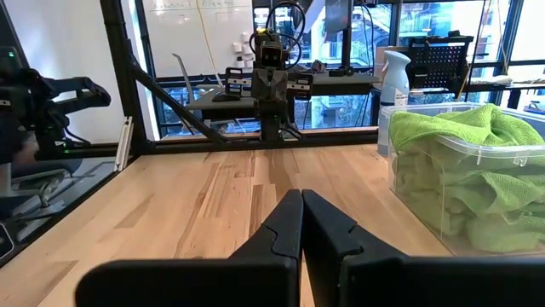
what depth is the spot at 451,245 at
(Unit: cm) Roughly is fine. 36 cm
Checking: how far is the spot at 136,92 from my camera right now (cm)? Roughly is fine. 71 cm
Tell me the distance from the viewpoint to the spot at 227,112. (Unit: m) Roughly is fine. 1.14 m
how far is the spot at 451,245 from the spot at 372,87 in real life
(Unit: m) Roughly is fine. 0.88 m
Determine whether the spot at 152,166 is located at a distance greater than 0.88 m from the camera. No
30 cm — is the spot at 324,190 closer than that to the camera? No
